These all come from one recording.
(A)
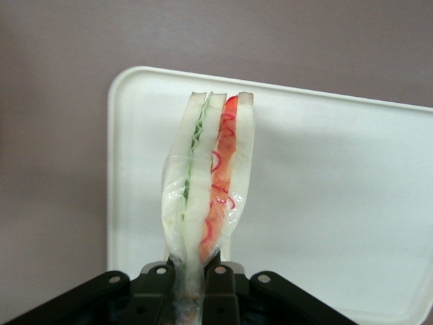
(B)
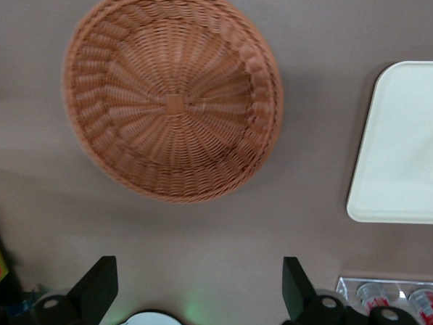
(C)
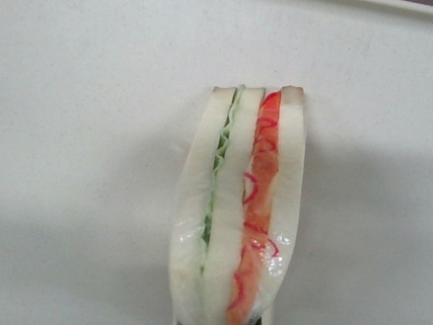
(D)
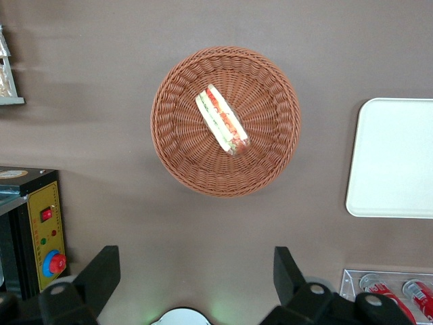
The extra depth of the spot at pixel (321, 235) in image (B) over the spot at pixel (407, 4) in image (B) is 16.5cm.
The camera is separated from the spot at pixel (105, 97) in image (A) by 25.2cm.
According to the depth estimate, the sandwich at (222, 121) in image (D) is 46.8cm from the camera.
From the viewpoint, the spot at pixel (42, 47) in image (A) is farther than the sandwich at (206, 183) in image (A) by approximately 9.9cm.
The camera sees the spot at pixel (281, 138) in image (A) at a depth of 25.8cm.
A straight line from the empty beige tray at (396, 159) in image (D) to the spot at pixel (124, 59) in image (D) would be 62.1cm long.
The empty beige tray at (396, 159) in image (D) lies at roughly 57.2cm from the camera.
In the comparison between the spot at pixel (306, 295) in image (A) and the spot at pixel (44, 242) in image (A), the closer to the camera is the spot at pixel (306, 295) in image (A).
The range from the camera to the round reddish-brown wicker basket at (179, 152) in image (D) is 56.7cm.
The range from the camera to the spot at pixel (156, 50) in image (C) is 20.0cm.
